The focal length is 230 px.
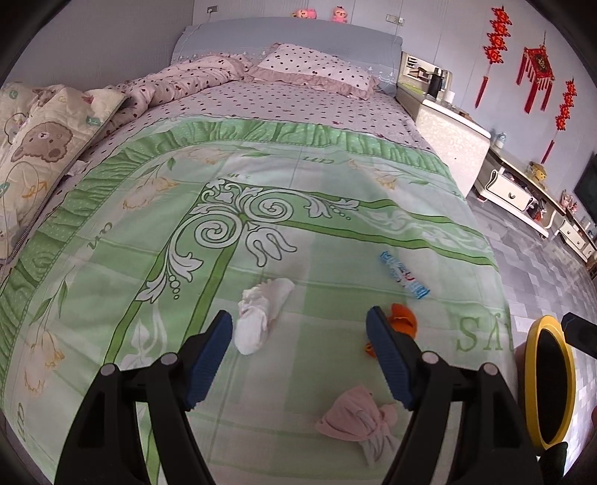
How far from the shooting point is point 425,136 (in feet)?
2.936

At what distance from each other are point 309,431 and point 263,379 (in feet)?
0.218

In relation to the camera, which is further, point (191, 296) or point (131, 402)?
point (191, 296)

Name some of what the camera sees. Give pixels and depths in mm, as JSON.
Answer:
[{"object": "flat blue-and-white wrapper", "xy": [403, 275], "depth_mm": 271}, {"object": "smooth green floral bedspread", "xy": [187, 224], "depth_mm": 308}, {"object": "white bedside cabinet", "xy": [448, 134], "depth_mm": 849}, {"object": "pillow", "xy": [317, 67], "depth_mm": 1084}, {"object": "twisted white tissue", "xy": [261, 317], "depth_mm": 188}, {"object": "crumpled pink cloth wad", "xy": [355, 414], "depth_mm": 142}]

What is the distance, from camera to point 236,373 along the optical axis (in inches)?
7.52

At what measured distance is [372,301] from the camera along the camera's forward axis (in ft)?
0.842

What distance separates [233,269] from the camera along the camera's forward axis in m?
0.269

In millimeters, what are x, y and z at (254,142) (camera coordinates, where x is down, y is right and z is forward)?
(-274, -109, 510)

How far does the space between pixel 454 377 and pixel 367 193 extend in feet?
1.227

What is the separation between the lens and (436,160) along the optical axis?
0.570 meters

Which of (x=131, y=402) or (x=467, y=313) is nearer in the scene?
(x=131, y=402)

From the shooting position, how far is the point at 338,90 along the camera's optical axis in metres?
1.100

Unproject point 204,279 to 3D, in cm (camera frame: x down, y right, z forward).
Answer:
(3.0, -11.1, 25.5)

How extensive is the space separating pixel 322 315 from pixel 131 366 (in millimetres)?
217

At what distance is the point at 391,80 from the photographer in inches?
49.32

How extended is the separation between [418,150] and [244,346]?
2.332 ft

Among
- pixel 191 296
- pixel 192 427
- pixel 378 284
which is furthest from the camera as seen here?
pixel 378 284

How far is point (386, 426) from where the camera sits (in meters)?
0.154
